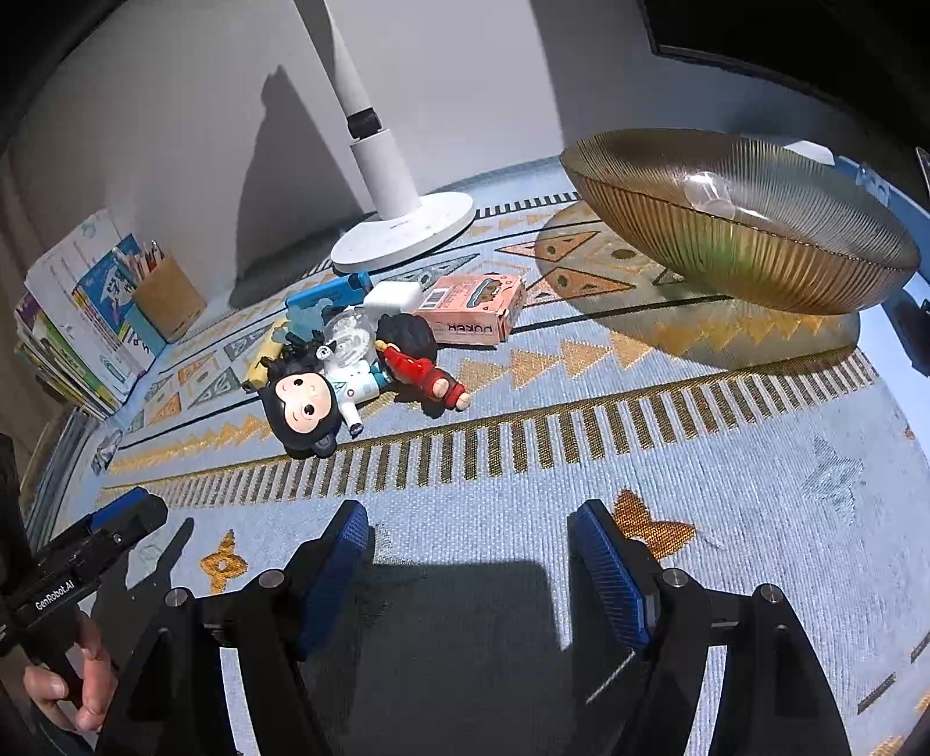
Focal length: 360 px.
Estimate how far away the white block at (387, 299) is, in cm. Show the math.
True span ≈ 3.8 cm
Opposite edges: (362, 305), (424, 291)
Span in the image = √((424 − 362)² + (305 − 291)²) = 64 px
Depth = focal length × true span / span in the image = 360 × 3.8 / 64 = 21.4 cm
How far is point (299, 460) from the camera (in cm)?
17.8
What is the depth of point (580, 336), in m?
0.178
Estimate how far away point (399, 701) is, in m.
0.093
